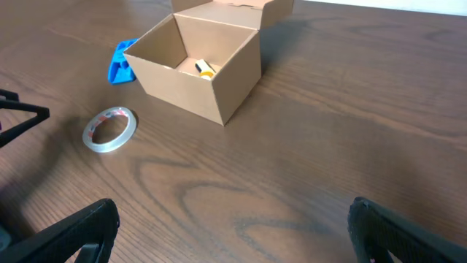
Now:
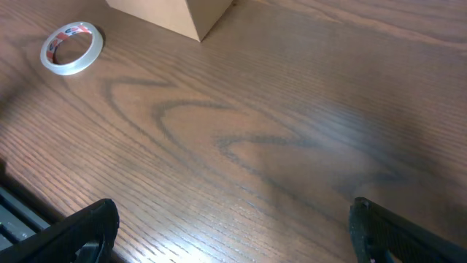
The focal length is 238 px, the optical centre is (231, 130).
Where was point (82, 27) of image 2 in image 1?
[120, 111]
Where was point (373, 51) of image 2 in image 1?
[374, 141]
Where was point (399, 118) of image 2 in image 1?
[405, 207]
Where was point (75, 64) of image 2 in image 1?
[111, 144]
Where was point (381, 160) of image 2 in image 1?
hidden
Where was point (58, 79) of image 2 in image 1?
[95, 156]
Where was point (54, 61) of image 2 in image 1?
[93, 140]
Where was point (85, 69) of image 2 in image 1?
[119, 147]
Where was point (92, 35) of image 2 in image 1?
[128, 118]
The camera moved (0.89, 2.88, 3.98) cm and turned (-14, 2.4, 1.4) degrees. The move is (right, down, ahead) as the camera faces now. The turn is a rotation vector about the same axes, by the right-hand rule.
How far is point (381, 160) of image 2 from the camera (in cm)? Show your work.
Match in image 1: hidden, so can't triangulate
Estimated depth ≈ 24.7 cm
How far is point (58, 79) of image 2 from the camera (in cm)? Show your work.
Match in image 1: (95, 156)
Lens distortion: small
Corrected for the turn = (95, 156) rotated by (14, -2.4, -1.4) degrees = (81, 101)
Disparity in x = 81 − 58 = 23 px
Pixels from centre = 81 − 231 = -150 px
Depth = (focal length × move right − pixels from centre × move ahead) / disparity = (238 × 0.89 − (-150) × 3.98) / 23 = (211.82 − (-597)) / 23 = 808.82 / 23 = 35.2 cm
